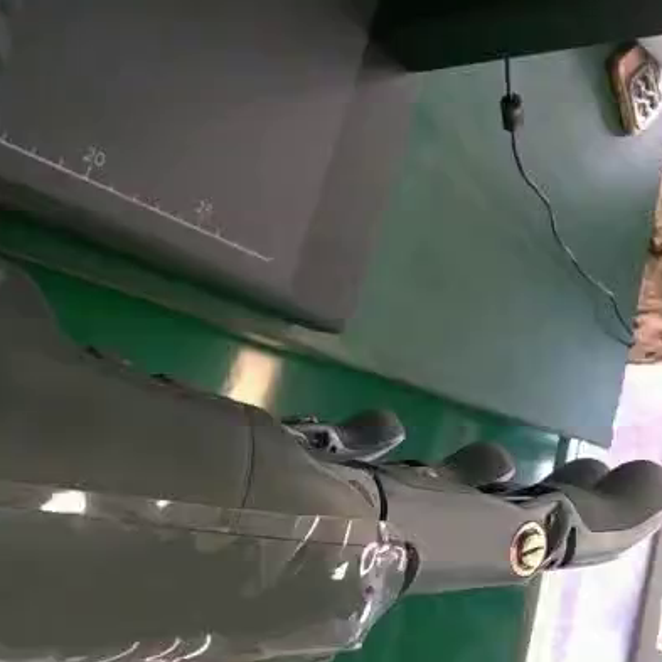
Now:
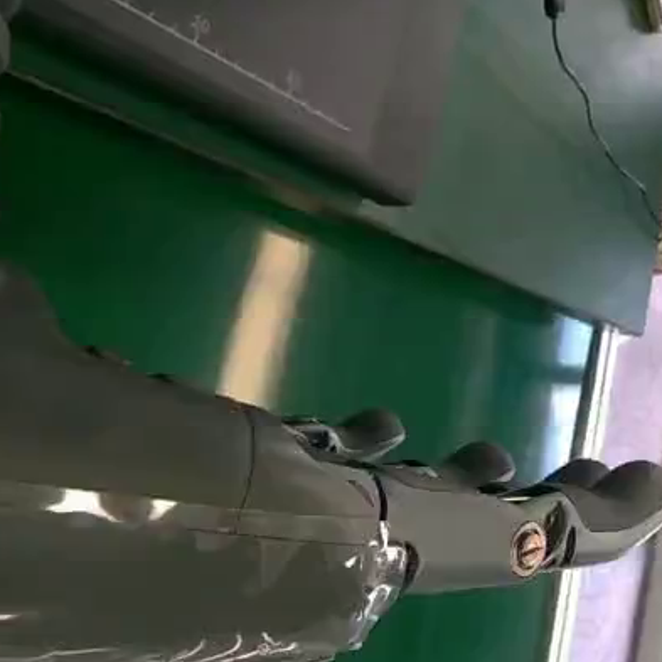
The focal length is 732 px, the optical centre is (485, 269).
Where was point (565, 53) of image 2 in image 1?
[526, 164]
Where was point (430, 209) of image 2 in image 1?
[367, 334]
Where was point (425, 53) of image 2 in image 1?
[364, 174]
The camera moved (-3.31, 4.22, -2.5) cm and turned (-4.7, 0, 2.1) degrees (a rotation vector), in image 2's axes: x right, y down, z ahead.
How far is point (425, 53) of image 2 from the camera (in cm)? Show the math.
Same point in image 1: (364, 174)
Lens distortion: small
Without the rotation = (364, 174) rotated by (4.7, 0, -2.1) degrees = (358, 117)
Parallax in x = 358 - 425 = -67 px
Pixels from centre = 358 - 485 = -127 px
Depth = (focal length × move right - pixels from centre × move ahead) / parallax = (732 × (-3.31) - (-127) × (-2.5)) / (-67) = (-2422.92 - 317.5) / (-67) = -2740.42 / (-67) = 40.9 cm
